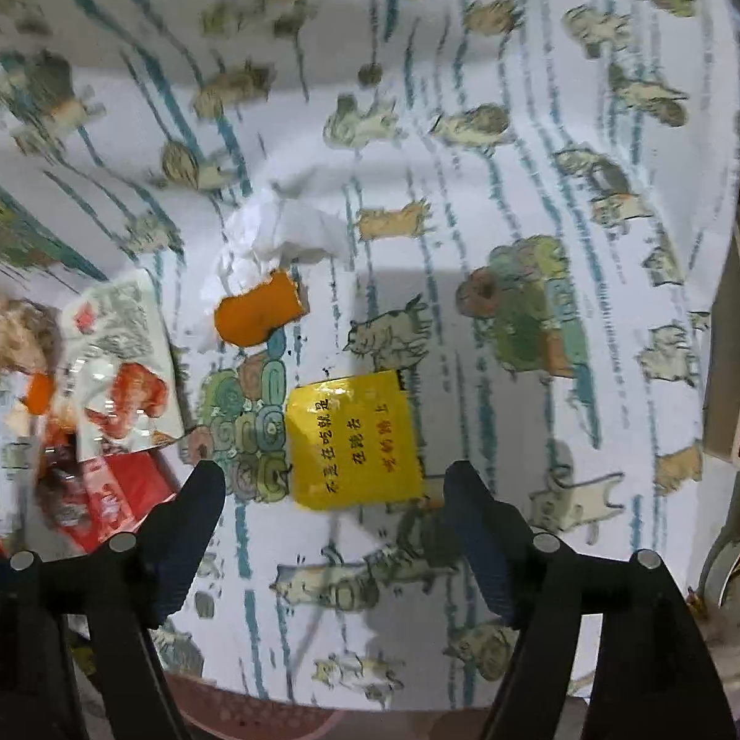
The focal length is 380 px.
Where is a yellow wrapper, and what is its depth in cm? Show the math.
Position in the image: (351, 436)
Edges: (343, 378), (359, 502)
Size in pixels = √((359 - 343)² + (502 - 378)²) = 125 px
Actual size ≈ 5.8 cm
Distance from the camera = focal length × actual size / size in pixels = 380 × 5.8 / 125 = 17.6 cm
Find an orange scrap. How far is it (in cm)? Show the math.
Position in the image: (248, 319)
Edges: (219, 334), (297, 291)
Size in pixels = √((297 - 219)² + (334 - 291)²) = 89 px
Actual size ≈ 4.4 cm
Distance from the camera = focal length × actual size / size in pixels = 380 × 4.4 / 89 = 18.8 cm
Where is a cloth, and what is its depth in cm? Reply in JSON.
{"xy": [519, 131], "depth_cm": 17.6}
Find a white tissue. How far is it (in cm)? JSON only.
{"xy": [275, 229], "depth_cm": 17.4}
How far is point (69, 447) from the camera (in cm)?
18.0
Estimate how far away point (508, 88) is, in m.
0.16
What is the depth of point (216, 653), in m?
0.16
